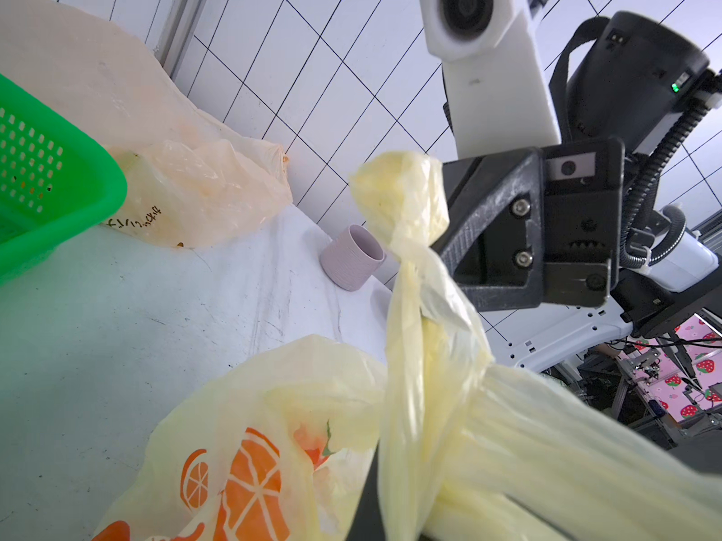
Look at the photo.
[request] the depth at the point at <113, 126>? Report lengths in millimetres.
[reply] 430mm
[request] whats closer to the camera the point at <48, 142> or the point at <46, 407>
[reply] The point at <46, 407>
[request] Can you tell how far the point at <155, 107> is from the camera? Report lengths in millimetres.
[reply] 499mm
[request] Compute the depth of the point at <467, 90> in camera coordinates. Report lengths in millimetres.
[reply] 139mm
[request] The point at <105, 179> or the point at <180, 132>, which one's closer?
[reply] The point at <105, 179>
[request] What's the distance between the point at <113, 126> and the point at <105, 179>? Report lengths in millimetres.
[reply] 192mm
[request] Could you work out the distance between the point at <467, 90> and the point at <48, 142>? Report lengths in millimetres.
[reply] 362mm
